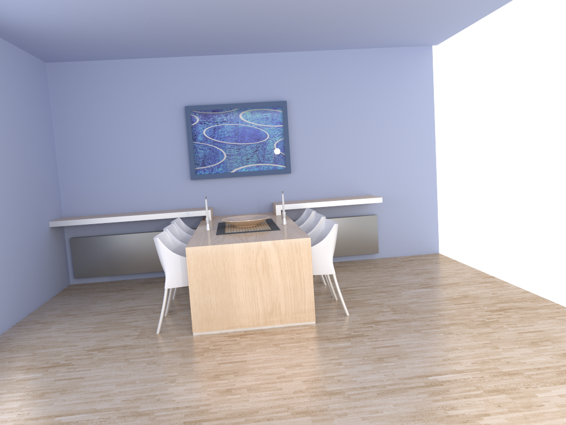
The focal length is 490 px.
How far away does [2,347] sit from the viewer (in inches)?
156

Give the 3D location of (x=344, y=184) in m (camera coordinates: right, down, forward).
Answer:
(0.80, -0.36, 6.33)

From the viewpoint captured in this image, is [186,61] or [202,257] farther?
[186,61]

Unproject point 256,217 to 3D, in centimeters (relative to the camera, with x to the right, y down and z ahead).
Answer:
(-28, 6, 514)

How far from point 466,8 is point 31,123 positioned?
4.63 m

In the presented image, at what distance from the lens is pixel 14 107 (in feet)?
16.1

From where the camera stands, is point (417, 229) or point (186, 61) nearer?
point (186, 61)

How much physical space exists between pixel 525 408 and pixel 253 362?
5.43 ft

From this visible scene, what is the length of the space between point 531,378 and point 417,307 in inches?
58.4

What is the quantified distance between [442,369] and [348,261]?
133 inches

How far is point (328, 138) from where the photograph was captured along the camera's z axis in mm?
6254

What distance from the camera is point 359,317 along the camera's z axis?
4.13 m

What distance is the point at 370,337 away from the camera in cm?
366

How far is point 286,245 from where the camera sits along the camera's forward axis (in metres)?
3.95

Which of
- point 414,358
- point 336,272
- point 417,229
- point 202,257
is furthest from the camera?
point 417,229

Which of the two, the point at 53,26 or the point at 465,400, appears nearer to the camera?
the point at 465,400

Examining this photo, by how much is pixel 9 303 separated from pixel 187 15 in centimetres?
308

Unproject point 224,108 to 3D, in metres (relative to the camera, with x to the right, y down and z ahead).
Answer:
(-0.72, -1.28, 6.02)

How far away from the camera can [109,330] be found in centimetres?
422

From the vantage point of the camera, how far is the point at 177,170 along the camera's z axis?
6.11 metres

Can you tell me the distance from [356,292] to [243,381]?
2114 mm

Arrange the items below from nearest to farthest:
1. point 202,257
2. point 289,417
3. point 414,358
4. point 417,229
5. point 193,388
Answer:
point 289,417
point 193,388
point 414,358
point 202,257
point 417,229

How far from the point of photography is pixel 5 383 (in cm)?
325
